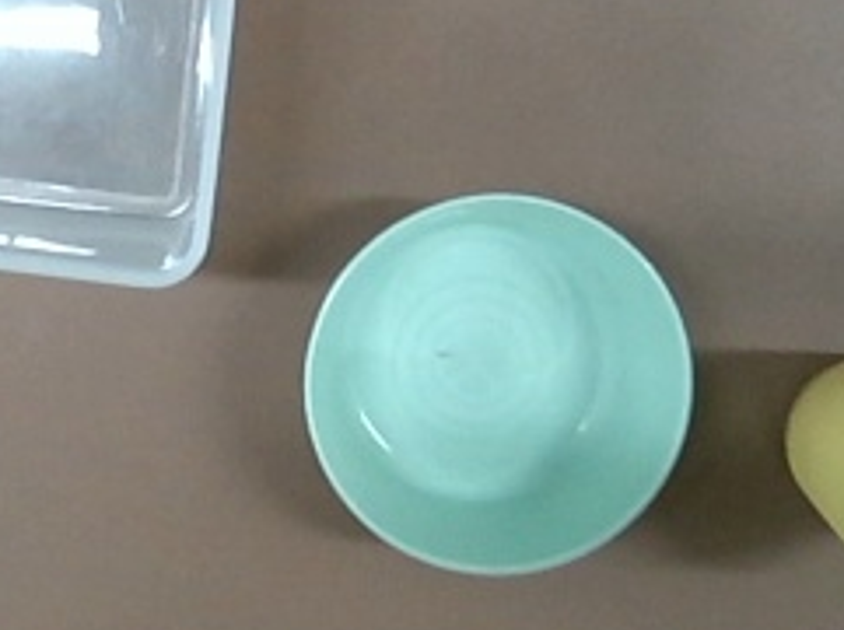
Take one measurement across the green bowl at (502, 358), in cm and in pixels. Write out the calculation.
Real size ≈ 12.1 cm
Opposite edges: (306, 385), (691, 385)
Size in pixels = 691 − 306 = 385 px
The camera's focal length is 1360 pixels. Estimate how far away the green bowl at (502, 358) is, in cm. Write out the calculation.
Distance = focal length × real size ÷ size in pixels = 1360 × 12.1 ÷ 385 = 42.7 cm
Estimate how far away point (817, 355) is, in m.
0.46
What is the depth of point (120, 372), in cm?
46.5
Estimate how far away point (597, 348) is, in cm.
45.8
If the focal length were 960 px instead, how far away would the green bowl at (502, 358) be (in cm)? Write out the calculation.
Distance = focal length × real size ÷ size in pixels = 960 × 12.1 ÷ 385 = 30.2 cm
